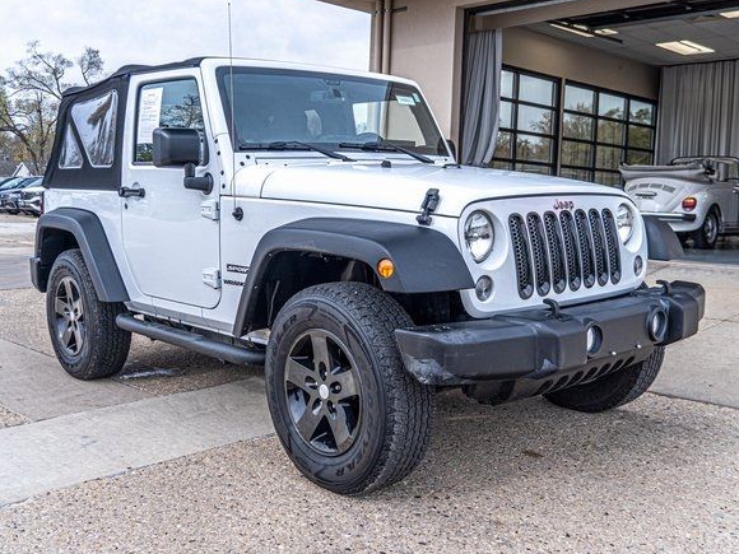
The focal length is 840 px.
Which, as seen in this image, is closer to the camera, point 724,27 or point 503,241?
point 503,241

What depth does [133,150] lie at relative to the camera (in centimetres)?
510

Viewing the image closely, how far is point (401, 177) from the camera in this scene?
3.70m

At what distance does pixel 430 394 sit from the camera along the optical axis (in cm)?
344

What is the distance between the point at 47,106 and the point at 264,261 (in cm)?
6104

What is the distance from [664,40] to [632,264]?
51.6 feet

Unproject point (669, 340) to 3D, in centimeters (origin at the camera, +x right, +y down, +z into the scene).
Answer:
(141, 30, 394)

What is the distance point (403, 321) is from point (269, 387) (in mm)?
797

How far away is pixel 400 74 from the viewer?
1462 cm

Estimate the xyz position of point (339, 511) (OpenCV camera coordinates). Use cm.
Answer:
(-12, 98, 350)

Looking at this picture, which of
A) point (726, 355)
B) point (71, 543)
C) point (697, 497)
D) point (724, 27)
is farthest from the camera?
point (724, 27)

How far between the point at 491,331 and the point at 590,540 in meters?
0.91

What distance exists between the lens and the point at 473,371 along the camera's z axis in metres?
3.12

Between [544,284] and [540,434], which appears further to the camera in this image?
[540,434]

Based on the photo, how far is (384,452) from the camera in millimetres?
3353

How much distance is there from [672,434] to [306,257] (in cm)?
226

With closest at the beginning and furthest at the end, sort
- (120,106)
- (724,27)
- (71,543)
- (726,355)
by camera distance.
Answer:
(71,543) < (120,106) < (726,355) < (724,27)

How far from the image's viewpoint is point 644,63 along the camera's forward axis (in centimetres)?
2118

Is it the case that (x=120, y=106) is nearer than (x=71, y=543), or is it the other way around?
(x=71, y=543)

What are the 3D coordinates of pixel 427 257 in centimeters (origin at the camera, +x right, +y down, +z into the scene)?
(22, -7, 324)

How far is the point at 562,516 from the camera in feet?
11.5

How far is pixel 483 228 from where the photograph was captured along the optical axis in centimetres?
351

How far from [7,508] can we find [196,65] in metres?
2.48
